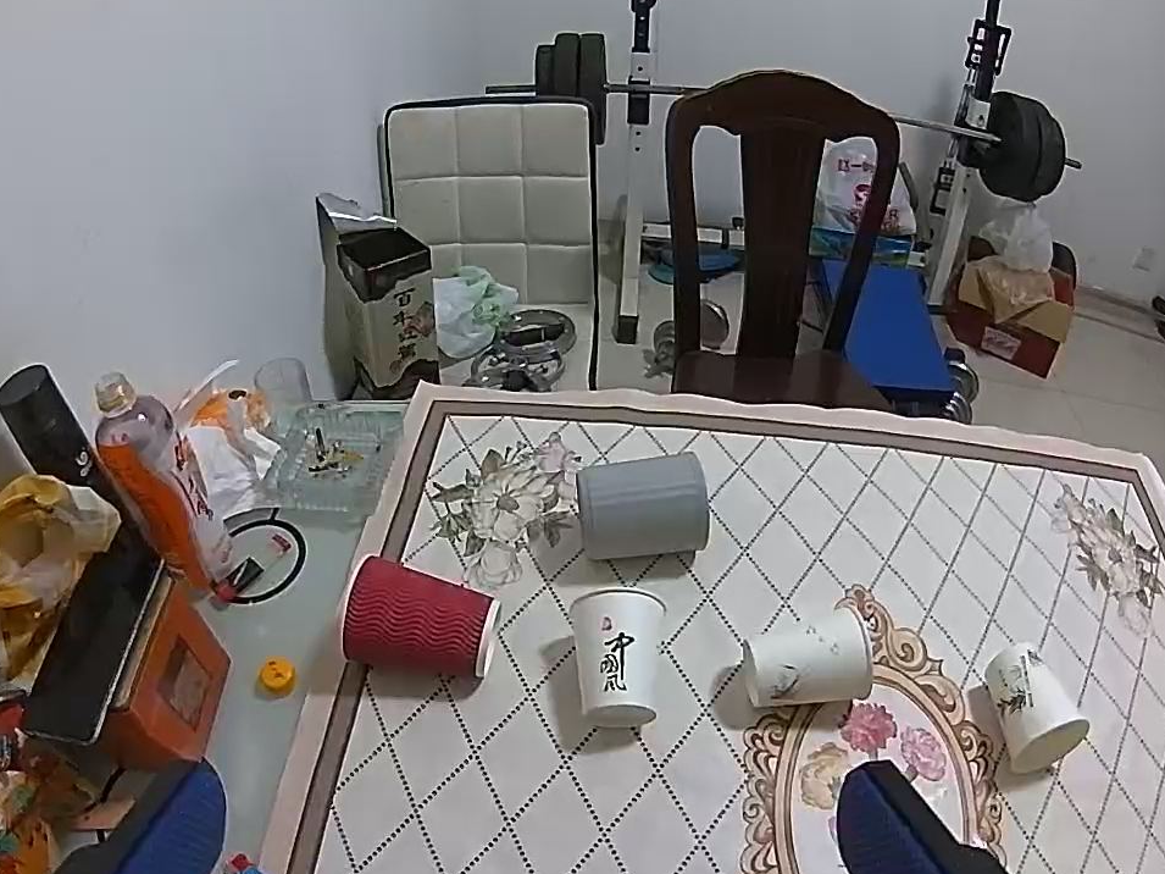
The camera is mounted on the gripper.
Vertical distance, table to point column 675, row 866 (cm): 0
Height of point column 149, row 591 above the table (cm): 13
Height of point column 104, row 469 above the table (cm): 16
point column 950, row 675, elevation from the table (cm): 0
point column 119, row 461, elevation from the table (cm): 17
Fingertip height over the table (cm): 40
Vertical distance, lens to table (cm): 53
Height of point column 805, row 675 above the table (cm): 5
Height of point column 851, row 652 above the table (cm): 6
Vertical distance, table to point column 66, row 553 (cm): 15
